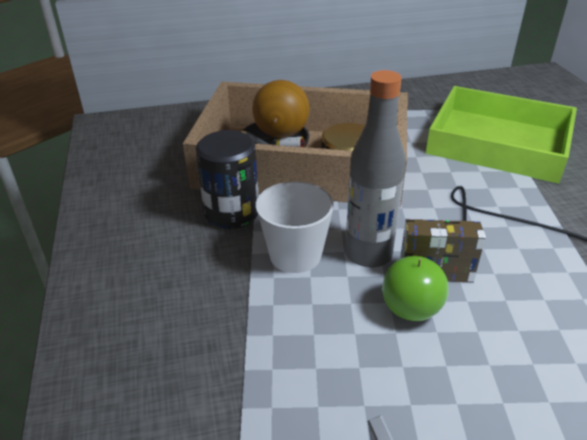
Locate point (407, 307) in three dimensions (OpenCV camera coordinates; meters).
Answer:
(0.117, 0.090, 0.577)

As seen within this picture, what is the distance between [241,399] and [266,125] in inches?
15.97

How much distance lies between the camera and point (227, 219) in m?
0.723

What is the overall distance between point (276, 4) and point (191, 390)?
83.8cm

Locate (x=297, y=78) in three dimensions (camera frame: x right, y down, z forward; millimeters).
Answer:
(9, -312, 1238)

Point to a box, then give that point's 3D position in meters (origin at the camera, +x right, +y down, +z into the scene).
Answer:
(446,246), at (0.169, 0.029, 0.623)

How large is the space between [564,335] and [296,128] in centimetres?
43.6

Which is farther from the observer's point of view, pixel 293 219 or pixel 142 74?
pixel 142 74

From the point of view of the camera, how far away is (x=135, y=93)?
1.176 meters

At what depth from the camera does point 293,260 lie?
0.654 m

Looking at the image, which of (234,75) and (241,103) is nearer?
(241,103)

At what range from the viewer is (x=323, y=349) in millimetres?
582

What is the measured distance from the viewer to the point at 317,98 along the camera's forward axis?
89.4 cm

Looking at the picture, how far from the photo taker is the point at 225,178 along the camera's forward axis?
0.683 m

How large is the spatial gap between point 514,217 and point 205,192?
0.404 m

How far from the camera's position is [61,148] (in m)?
2.186

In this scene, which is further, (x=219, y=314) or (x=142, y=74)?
(x=142, y=74)

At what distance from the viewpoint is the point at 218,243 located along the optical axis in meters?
0.719

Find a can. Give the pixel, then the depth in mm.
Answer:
[227,178], 684 mm
